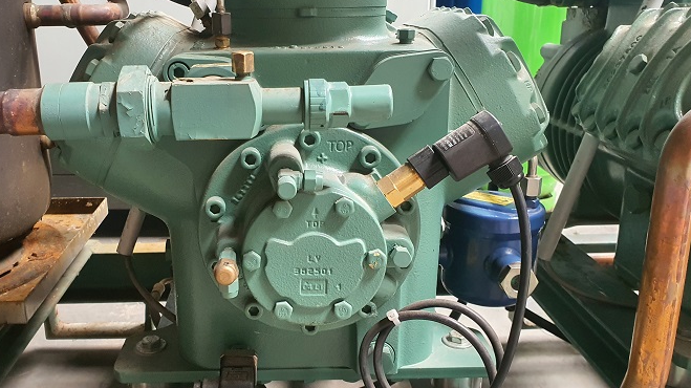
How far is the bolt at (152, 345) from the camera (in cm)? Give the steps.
Edge pixels: (135, 349), (165, 340)
Actual size ≈ 3.1 cm
Size in pixels = sqrt((165 - 135)^2 + (349 - 340)^2) = 31 px
Focal length ≈ 630 px
Distance from the camera = focal length * actual size / size in pixels = 630 * 3.1 / 31 = 63.0 cm
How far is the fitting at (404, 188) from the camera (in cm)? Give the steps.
Edge pixels: (384, 197), (418, 173)
Actual size ≈ 3.1 cm
Size in pixels = sqrt((418 - 384)^2 + (197 - 173)^2) = 42 px
Distance from the camera = focal length * actual size / size in pixels = 630 * 3.1 / 42 = 46.5 cm
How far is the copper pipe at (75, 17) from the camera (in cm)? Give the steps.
Edge pixels: (24, 16), (127, 14)
Actual size ≈ 14.0 cm
Size in pixels = sqrt((127 - 24)^2 + (16 - 14)^2) = 103 px
Distance from the camera = focal length * actual size / size in pixels = 630 * 14.0 / 103 = 85.6 cm
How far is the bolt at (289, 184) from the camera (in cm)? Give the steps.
Edge pixels: (287, 169), (287, 201)
Actual size ≈ 2.4 cm
Size in pixels = 201 - 169 = 32 px
Distance from the camera = focal length * actual size / size in pixels = 630 * 2.4 / 32 = 47.2 cm
